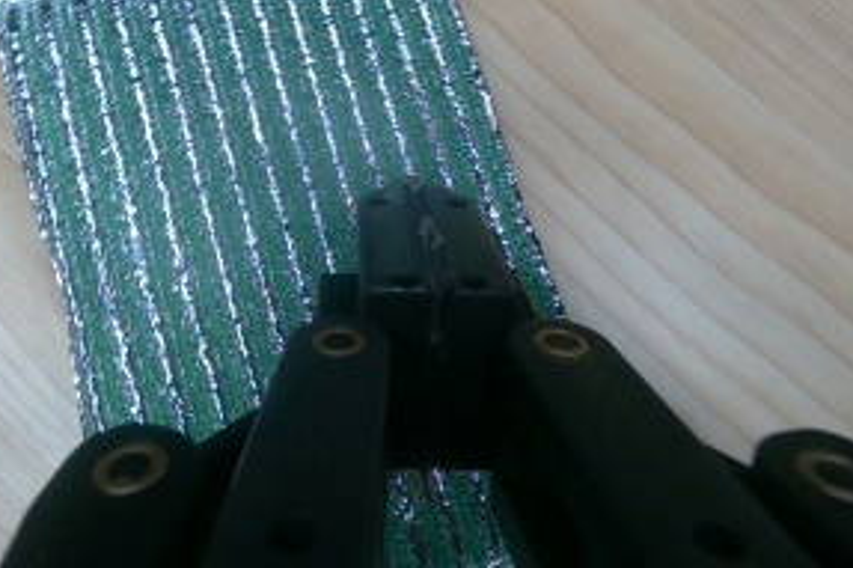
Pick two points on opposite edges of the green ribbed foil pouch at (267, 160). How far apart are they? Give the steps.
Actual size ≈ 9.3 cm
Edge pixels: (44, 222), (488, 100)
Size in the image = √((488 - 44)² + (222 - 100)²) = 460 px
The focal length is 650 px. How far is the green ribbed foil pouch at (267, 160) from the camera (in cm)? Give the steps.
Distance from the camera = focal length · actual size / size in the image = 650 · 9.3 / 460 = 13.1 cm
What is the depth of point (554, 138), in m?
0.14
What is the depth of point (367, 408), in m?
0.06
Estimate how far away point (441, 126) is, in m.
0.14
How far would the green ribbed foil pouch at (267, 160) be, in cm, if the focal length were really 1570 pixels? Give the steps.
Distance from the camera = focal length · actual size / size in the image = 1570 · 9.3 / 460 = 31.7 cm
